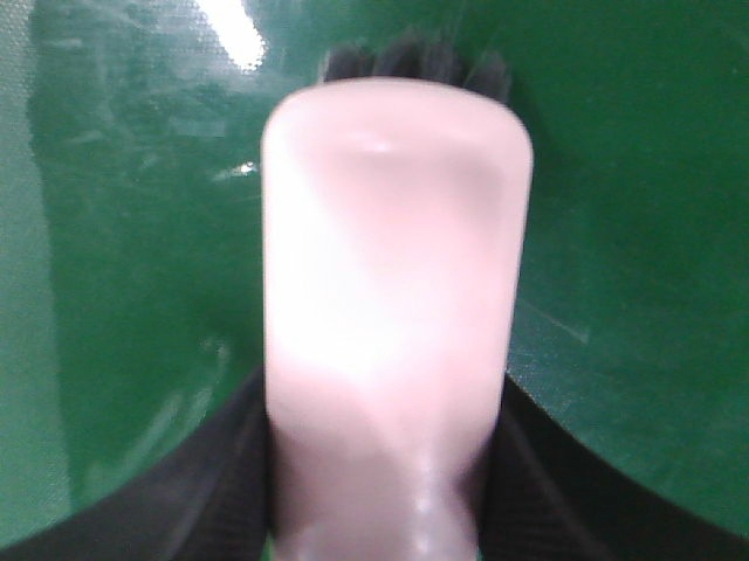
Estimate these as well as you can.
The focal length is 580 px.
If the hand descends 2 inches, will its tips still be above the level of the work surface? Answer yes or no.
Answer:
No
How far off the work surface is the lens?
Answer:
Approximately 5 inches
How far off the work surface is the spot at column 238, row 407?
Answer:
Approximately 2 inches
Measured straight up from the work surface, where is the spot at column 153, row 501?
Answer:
Approximately 3 inches
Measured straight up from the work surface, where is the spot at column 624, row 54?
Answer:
Approximately 0 inches
